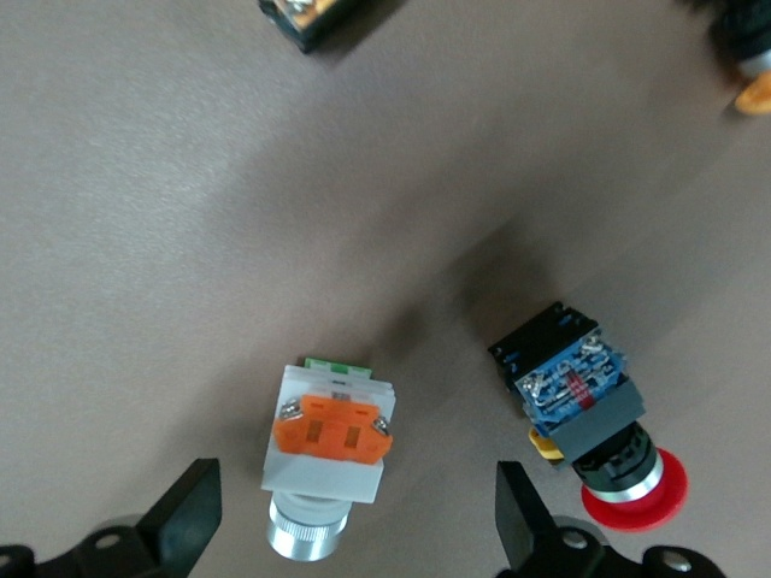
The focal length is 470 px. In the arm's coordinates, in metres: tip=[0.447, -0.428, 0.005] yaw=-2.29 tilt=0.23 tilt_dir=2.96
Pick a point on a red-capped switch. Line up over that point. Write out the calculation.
Red-capped switch: at (596, 422)
Going straight down, the gripper lands at: (359, 470)
Error right in the image ≈ 0.079 m
Error up in the image ≈ 0.019 m
Image right, in the arm's axes = (cos(yaw), sin(yaw)) = (cos(-2.29), sin(-2.29)) = (-0.659, -0.752)
Image up, in the arm's axes = (-sin(yaw), cos(yaw)) = (0.752, -0.659)
Move = error right × image right + error up × image up = 0.079 × (-0.659, -0.752) + 0.019 × (0.752, -0.659) = (-0.038, -0.072) m
Goal = tip + move = (0.447, -0.428) + (-0.038, -0.072) = (0.409, -0.500) m
Length of the move = √((-0.038)² + (-0.072)²) = 0.081 m
Lined up already (within 0.02 m)? 0.081 ≥ 0.02, so no
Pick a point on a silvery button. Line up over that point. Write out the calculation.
Silvery button: at (328, 452)
Going straight down, the gripper lands at: (359, 470)
Error right in the image ≈ -0.010 m
Error up in the image ≈ 0.016 m
Image right, in the arm's axes = (cos(yaw), sin(yaw)) = (cos(-2.29), sin(-2.29)) = (-0.659, -0.752)
Image up, in the arm's axes = (-sin(yaw), cos(yaw)) = (0.752, -0.659)
Move = error right × image right + error up × image up = -0.010 × (-0.659, -0.752) + 0.016 × (0.752, -0.659) = (0.019, -0.003) m
Goal = tip + move = (0.447, -0.428) + (0.019, -0.003) = (0.466, -0.431) m
Length of the move = √(0.019² + (-0.003)²) = 0.019 m
Lined up already (within 0.02 m)? 0.019 < 0.02, so yes
